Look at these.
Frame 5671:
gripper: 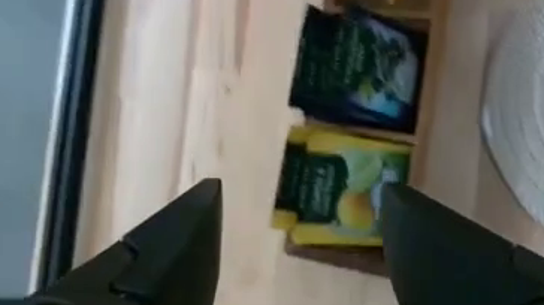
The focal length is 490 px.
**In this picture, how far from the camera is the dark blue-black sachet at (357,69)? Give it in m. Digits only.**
0.293

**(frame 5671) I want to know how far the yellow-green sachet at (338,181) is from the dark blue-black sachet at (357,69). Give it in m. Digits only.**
0.069

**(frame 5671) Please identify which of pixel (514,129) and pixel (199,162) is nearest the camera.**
pixel (514,129)

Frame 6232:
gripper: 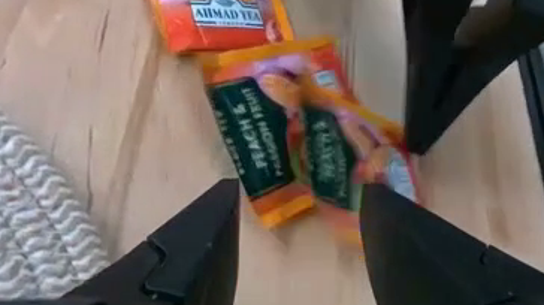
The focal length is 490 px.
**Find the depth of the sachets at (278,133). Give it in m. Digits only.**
0.184

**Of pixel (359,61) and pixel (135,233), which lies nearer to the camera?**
pixel (135,233)

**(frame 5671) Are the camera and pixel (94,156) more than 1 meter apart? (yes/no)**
no

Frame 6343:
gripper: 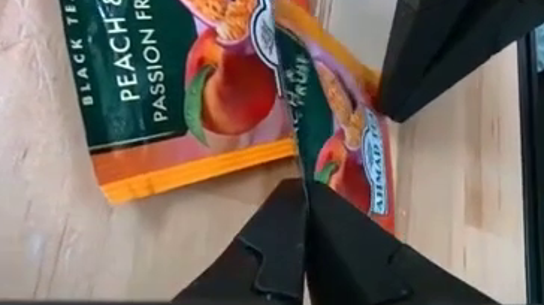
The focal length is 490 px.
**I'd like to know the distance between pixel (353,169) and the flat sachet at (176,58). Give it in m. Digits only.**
0.057

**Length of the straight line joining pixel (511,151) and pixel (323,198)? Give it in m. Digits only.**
0.155

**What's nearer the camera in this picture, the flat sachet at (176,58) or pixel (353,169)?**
flat sachet at (176,58)

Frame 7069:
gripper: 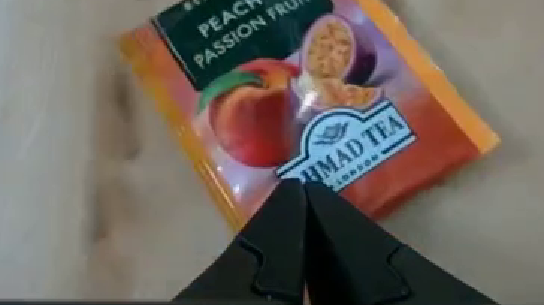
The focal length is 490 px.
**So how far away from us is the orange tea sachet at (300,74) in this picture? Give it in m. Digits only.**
0.122

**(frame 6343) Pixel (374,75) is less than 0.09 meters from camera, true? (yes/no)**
no

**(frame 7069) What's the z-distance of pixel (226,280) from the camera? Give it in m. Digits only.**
0.064

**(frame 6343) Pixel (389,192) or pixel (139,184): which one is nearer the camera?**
pixel (139,184)

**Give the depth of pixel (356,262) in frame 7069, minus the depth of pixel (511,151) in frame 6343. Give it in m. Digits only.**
-0.147

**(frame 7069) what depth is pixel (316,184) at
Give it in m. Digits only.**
0.104

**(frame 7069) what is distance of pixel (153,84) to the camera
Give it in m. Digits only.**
0.125

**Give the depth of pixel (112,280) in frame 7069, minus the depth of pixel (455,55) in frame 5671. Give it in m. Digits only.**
-0.221

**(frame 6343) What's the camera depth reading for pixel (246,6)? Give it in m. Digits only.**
0.123

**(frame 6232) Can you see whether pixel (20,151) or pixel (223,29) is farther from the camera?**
pixel (223,29)

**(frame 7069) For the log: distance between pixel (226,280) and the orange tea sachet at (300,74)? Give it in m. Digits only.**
0.070

